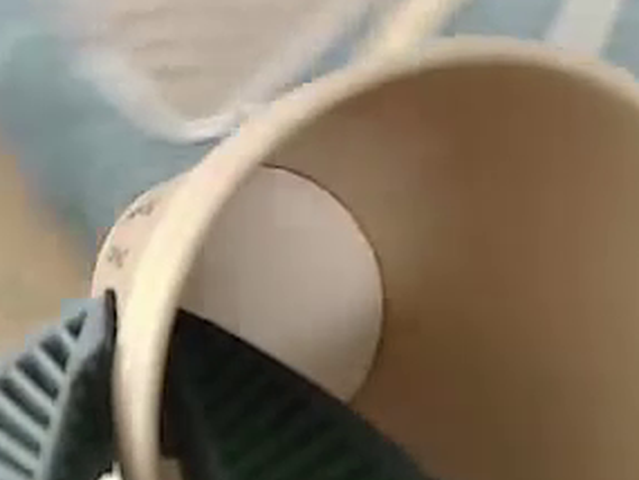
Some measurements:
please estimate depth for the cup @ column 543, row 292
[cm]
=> 15.8
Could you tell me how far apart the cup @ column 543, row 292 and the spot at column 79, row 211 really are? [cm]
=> 21.3
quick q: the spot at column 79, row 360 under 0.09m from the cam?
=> nope
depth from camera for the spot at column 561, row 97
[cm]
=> 12.7
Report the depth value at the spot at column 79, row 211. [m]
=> 0.337
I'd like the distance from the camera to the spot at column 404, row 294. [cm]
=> 18.5
